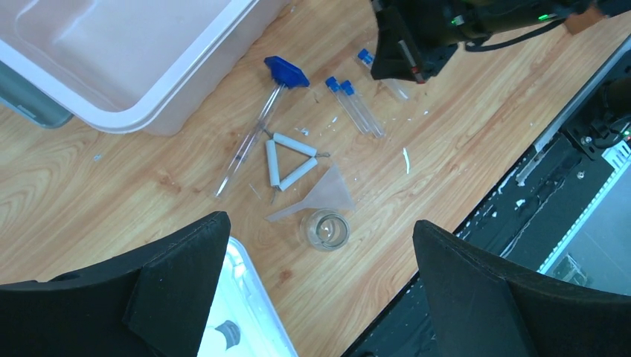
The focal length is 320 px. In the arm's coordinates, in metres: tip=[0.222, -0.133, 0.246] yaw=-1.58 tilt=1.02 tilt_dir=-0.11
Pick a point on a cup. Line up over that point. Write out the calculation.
Cup: pixel (325, 228)
Spot straight below the gripper: (289, 223)
Gap right in the picture: about 0.030 m
Gap up in the picture: about -0.005 m
Picture right, in the arm's axes = (cos(yaw), sin(yaw)) = (cos(-1.58), sin(-1.58)) = (-0.009, -1.000)
Picture up, in the arm's axes = (-sin(yaw), cos(yaw)) = (1.000, -0.009)
Move = gap right * picture right + gap up * picture up = 0.030 * (-0.009, -1.000) + (-0.005) * (1.000, -0.009) = (-0.005, -0.030) m
Goal = tip + move = (0.222, -0.133) + (-0.005, -0.030) = (0.217, -0.163) m
Distance to move = sqrt((-0.005)^2 + (-0.030)^2) = 0.030 m
Lined up before moving (within 0.02 m)? 0.030 >= 0.02, so no
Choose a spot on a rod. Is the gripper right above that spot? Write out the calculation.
Rod: pixel (249, 145)
Spot straight below the gripper: (289, 223)
Gap right in the picture: about -0.050 m
Gap up in the picture: about 0.090 m
Picture right, in the arm's axes = (cos(yaw), sin(yaw)) = (cos(-1.58), sin(-1.58)) = (-0.009, -1.000)
Picture up, in the arm's axes = (-sin(yaw), cos(yaw)) = (1.000, -0.009)
Move = gap right * picture right + gap up * picture up = -0.050 * (-0.009, -1.000) + 0.090 * (1.000, -0.009) = (0.090, 0.049) m
Goal = tip + move = (0.222, -0.133) + (0.090, 0.049) = (0.312, -0.084) m
Distance to move = sqrt(0.090^2 + 0.049^2) = 0.102 m
Lined up (within 0.02 m)? 0.102 >= 0.02, so no
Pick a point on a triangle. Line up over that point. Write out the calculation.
Triangle: pixel (290, 157)
Spot straight below the gripper: (289, 223)
Gap right in the picture: about -0.002 m
Gap up in the picture: about 0.079 m
Picture right, in the arm's axes = (cos(yaw), sin(yaw)) = (cos(-1.58), sin(-1.58)) = (-0.009, -1.000)
Picture up, in the arm's axes = (-sin(yaw), cos(yaw)) = (1.000, -0.009)
Move = gap right * picture right + gap up * picture up = -0.002 * (-0.009, -1.000) + 0.079 * (1.000, -0.009) = (0.079, 0.001) m
Goal = tip + move = (0.222, -0.133) + (0.079, 0.001) = (0.301, -0.132) m
Distance to move = sqrt(0.079^2 + 0.001^2) = 0.079 m
Lined up before moving (within 0.02 m)? 0.079 >= 0.02, so no
